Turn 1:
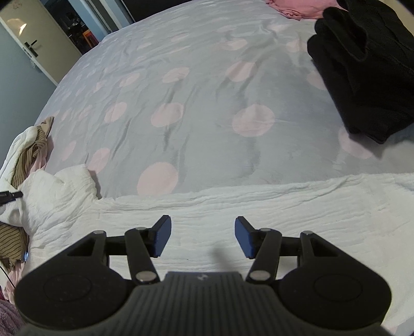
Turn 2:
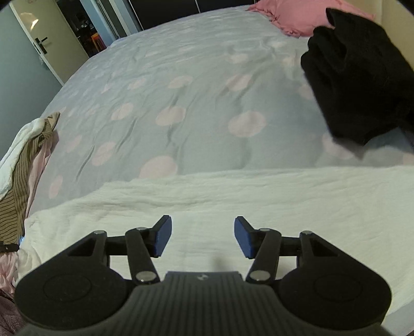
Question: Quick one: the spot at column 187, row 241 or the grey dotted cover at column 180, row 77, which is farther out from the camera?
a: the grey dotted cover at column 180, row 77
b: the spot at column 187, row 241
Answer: a

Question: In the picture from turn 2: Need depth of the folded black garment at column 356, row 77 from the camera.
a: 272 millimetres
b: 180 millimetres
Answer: b

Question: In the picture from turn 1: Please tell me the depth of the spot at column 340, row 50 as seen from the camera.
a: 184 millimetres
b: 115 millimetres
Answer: a

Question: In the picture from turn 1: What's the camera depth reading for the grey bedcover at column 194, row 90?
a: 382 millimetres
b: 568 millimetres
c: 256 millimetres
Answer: a

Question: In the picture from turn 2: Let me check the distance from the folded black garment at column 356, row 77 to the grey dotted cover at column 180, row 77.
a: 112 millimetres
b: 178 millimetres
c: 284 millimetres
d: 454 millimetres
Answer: d

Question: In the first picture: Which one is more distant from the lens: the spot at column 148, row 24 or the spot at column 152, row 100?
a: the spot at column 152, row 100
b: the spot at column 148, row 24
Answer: b

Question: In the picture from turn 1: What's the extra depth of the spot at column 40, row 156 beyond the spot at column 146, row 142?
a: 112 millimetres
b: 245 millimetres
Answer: a

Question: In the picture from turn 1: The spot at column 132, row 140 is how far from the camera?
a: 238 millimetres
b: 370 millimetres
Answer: b

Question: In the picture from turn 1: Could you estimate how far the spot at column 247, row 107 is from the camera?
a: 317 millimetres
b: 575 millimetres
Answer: a

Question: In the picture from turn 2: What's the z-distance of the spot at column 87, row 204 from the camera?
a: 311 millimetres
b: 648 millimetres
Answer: a

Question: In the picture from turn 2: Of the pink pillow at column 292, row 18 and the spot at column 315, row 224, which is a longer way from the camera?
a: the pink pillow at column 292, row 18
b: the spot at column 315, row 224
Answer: a

